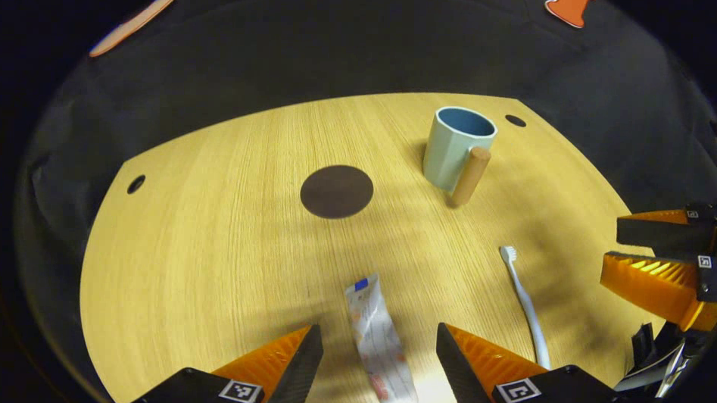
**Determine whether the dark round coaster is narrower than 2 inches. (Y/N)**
N

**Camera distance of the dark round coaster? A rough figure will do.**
~11 inches

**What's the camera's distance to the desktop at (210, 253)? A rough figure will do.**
~9 inches

